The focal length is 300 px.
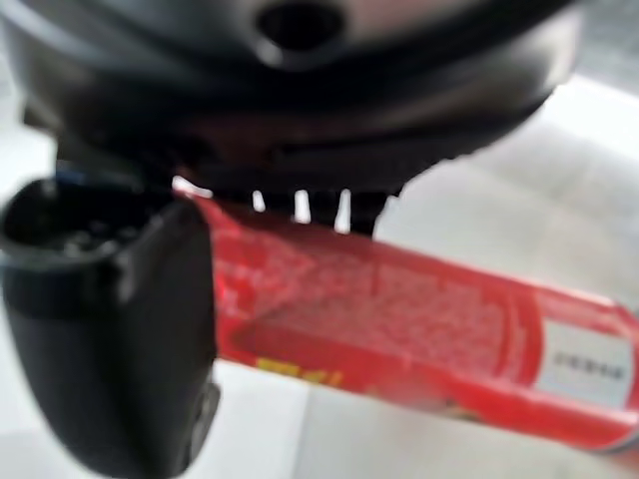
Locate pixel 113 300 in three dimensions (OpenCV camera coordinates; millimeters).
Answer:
(-35, 9, 52)

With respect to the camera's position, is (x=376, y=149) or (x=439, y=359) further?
(x=439, y=359)

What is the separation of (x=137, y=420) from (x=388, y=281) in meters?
0.078

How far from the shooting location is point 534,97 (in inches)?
2.09

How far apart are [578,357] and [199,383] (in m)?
0.126

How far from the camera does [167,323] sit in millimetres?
64

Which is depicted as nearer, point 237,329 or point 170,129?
point 170,129

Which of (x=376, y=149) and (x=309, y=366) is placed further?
(x=309, y=366)

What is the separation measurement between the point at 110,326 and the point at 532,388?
0.418 feet

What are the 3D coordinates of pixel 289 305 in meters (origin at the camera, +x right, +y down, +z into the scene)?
(-0.010, 0.019, 0.100)

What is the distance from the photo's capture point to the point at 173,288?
0.064 metres

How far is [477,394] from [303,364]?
62mm

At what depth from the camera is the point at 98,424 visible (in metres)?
0.060

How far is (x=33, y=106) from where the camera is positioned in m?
0.052

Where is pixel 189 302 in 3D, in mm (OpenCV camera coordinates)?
(-30, 12, 69)

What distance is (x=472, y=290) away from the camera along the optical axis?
10.6cm

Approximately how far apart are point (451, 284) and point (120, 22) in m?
0.108

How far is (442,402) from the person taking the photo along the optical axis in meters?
0.107

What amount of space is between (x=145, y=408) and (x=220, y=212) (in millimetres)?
64

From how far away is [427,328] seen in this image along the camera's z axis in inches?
4.01

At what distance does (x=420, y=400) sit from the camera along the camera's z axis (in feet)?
0.351
